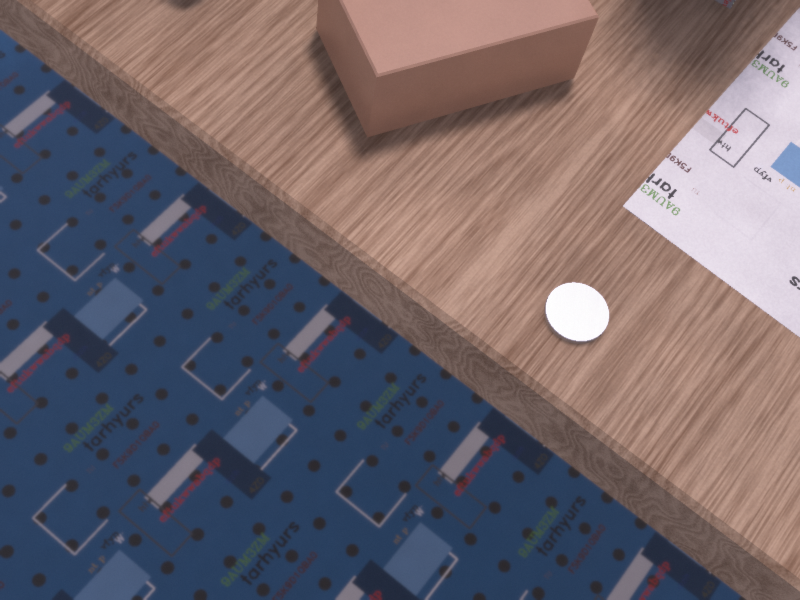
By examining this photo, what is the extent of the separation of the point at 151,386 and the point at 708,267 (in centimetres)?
86.8

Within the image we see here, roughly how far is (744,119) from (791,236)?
0.142 ft

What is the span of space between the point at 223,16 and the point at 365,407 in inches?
32.02

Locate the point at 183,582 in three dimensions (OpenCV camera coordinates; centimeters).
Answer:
(-20.0, 26.2, 104.9)

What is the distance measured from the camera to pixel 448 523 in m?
1.102

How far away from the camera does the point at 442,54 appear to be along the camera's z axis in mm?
321

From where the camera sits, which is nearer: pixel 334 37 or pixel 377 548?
pixel 334 37

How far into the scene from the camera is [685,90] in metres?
0.365

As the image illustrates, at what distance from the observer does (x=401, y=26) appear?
12.74 inches

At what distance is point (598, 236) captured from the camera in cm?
33.7

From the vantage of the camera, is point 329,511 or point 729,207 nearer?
point 729,207

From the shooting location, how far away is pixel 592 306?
0.324 meters

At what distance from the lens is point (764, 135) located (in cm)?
36.0

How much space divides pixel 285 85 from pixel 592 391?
0.131 metres

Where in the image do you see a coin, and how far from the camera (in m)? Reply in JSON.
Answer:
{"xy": [576, 313], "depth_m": 0.322}

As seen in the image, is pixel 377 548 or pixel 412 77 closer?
pixel 412 77

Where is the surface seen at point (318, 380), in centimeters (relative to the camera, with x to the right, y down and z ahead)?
(-8.3, 8.2, 115.2)

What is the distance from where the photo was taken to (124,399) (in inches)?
44.09
